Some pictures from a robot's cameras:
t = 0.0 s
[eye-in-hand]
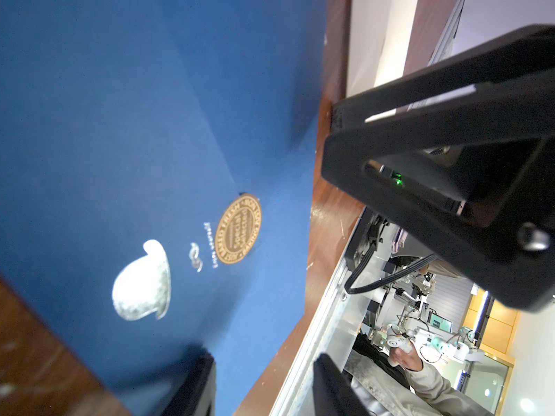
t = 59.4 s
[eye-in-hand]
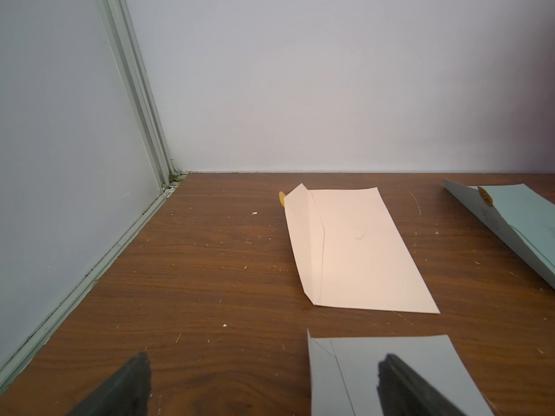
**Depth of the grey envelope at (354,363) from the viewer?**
roughly 7.1 in

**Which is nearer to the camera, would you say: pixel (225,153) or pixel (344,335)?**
pixel (344,335)

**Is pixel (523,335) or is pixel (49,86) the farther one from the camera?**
pixel (49,86)

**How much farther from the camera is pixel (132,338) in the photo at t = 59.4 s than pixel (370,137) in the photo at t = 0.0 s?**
4.5 in

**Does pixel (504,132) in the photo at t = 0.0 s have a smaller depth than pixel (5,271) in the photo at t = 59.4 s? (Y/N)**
Y

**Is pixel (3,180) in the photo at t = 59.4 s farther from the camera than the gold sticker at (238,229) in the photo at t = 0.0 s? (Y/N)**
Y

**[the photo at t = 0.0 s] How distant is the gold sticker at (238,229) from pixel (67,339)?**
roughly 2.2 in

